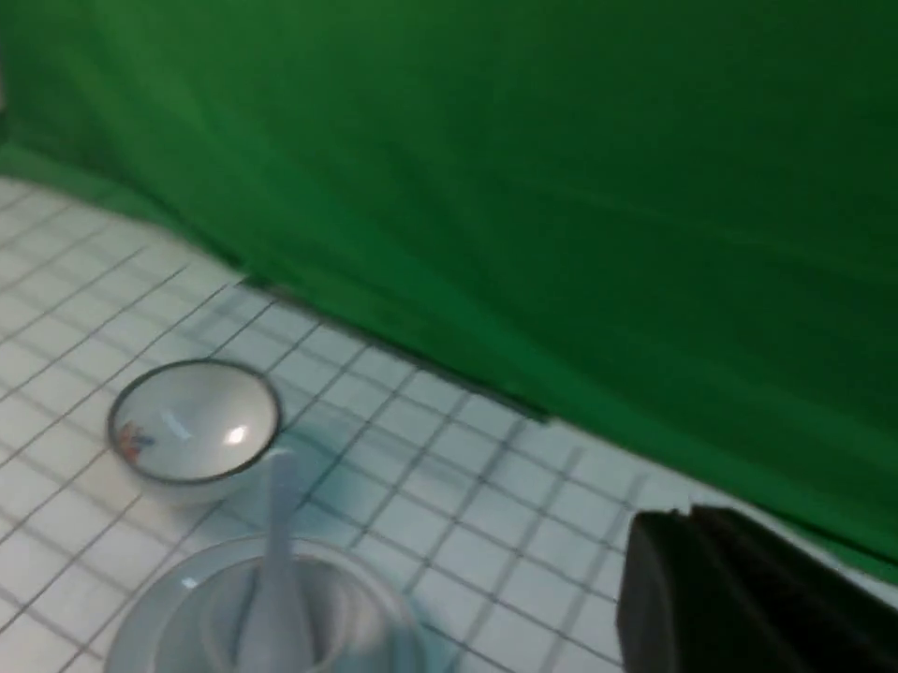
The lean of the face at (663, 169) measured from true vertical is 2 degrees.
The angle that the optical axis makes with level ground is 42 degrees.
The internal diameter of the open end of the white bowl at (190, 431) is 10.1 cm.
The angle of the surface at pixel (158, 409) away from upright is 46 degrees.
